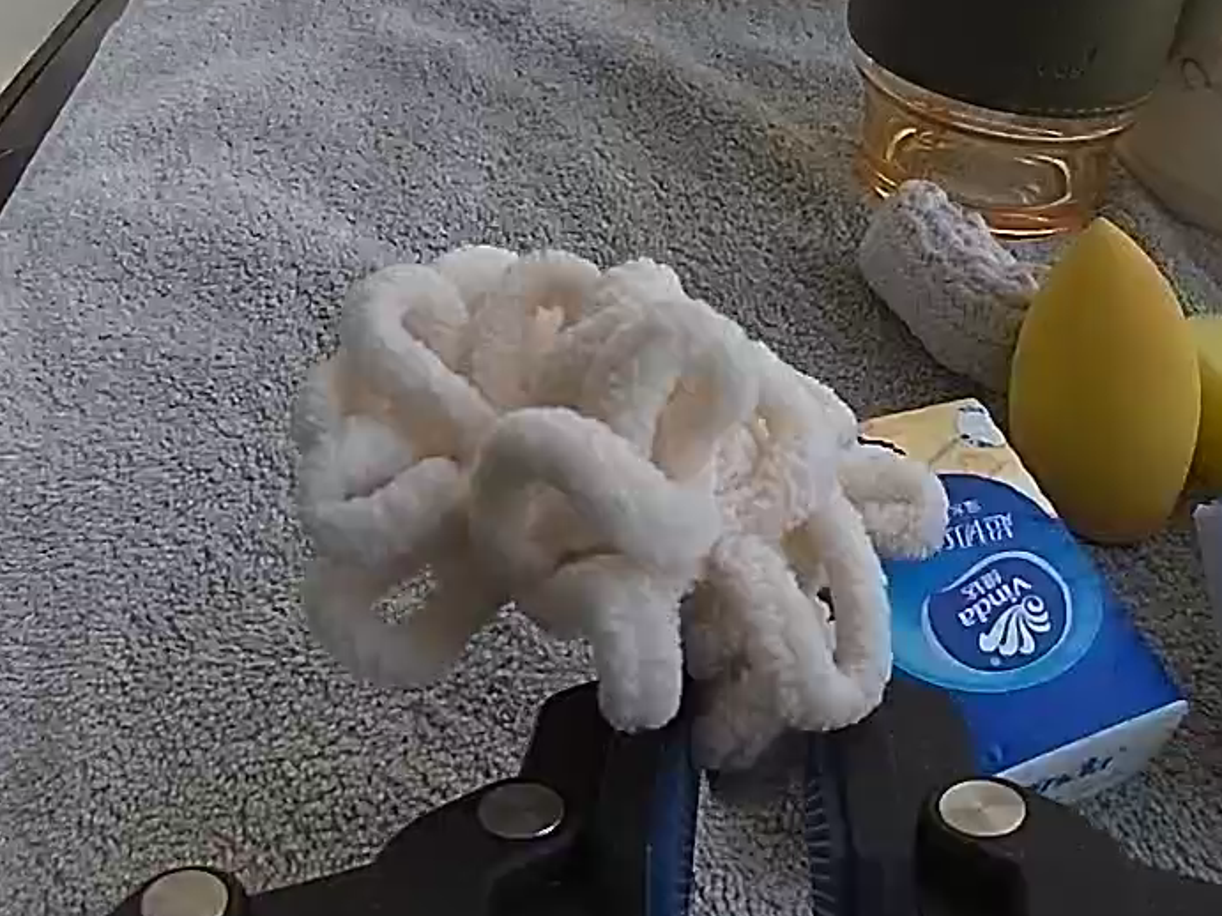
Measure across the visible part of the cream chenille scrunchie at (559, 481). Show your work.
Real size ≈ 5.5 cm
Edges: (294, 420), (882, 563)
Apparent size = sqrt((882 - 294)^2 + (563 - 420)^2) = 605 px
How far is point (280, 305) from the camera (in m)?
0.243
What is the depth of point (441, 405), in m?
0.091
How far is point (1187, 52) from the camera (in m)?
0.276
